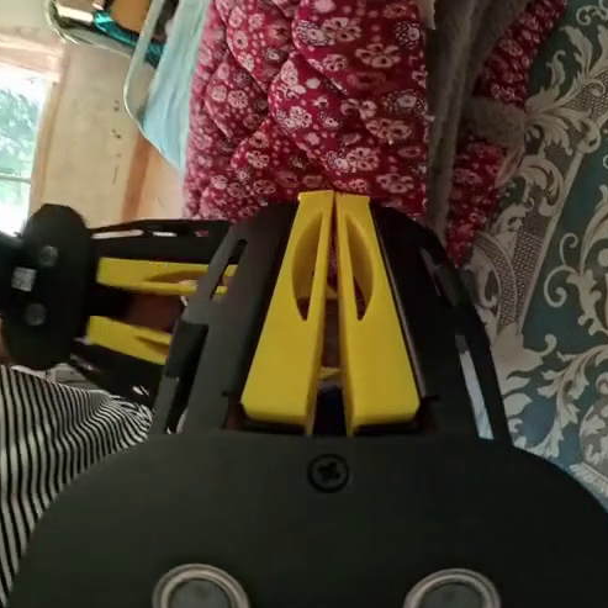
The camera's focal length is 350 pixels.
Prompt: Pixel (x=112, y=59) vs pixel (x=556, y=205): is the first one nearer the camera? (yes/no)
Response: no

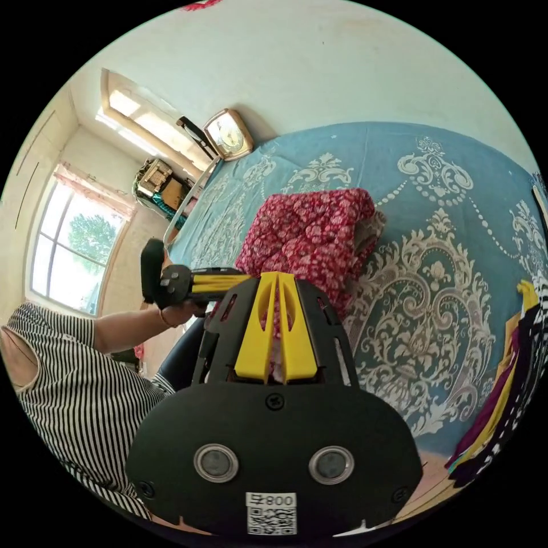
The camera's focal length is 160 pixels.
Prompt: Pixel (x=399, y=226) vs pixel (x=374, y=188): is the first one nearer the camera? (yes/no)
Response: yes

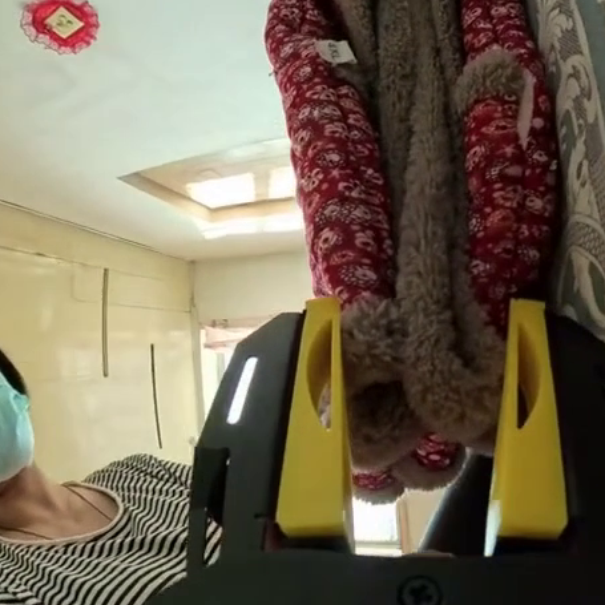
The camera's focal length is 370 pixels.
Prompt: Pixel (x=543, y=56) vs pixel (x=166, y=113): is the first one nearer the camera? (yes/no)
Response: yes

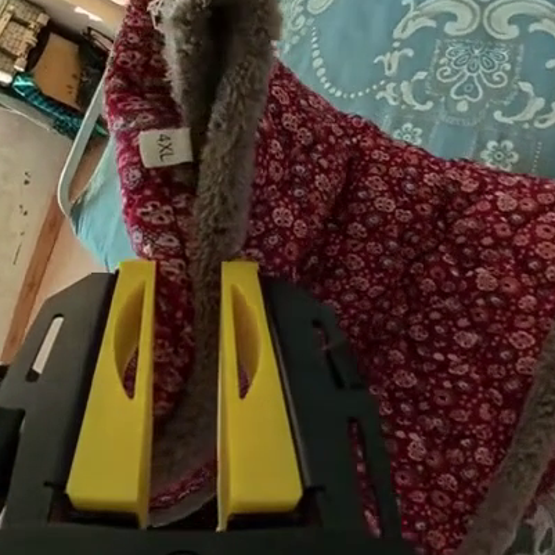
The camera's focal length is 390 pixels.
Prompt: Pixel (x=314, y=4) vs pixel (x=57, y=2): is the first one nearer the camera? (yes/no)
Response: yes

